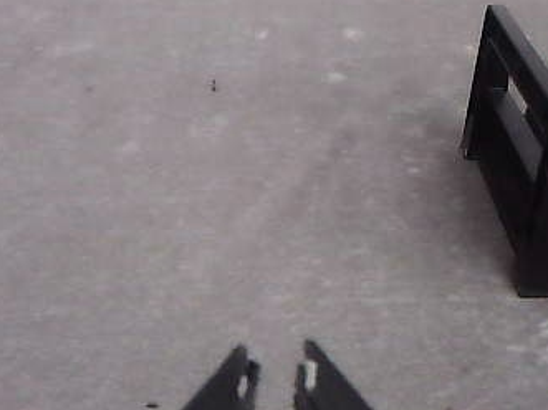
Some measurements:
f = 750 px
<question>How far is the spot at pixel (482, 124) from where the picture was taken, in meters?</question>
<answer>About 0.381 meters from the camera.</answer>
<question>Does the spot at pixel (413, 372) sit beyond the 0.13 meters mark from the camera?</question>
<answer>yep</answer>
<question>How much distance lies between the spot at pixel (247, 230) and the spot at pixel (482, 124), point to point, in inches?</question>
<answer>I'd say 5.3 inches.</answer>
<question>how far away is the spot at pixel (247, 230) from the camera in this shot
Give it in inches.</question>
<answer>The spot at pixel (247, 230) sits about 13.5 inches away.</answer>
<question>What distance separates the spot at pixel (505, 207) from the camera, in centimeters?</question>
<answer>About 34.4 centimeters.</answer>
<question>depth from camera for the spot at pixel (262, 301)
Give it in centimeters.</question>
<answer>About 30.4 centimeters.</answer>
